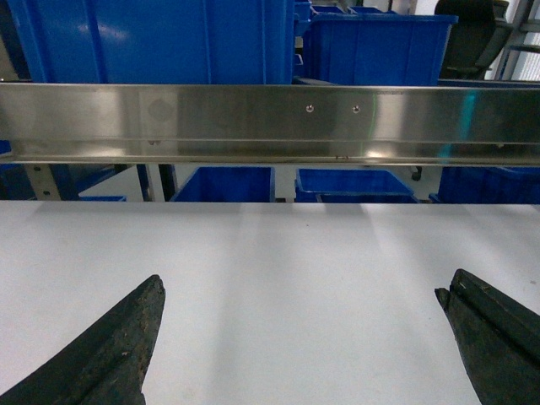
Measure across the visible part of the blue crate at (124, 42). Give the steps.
Actual size ≈ 31.5 cm
Edges: (21, 42), (292, 42)
Size in the image = 292 - 21 = 271 px
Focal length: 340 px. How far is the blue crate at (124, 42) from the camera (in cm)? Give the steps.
Distance = focal length × actual size / size in the image = 340 × 31.5 / 271 = 39.5 cm
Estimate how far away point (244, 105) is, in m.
0.401
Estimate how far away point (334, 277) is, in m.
0.393
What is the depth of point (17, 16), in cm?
38.4
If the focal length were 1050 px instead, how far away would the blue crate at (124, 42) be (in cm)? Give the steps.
Distance = focal length × actual size / size in the image = 1050 × 31.5 / 271 = 122.0 cm
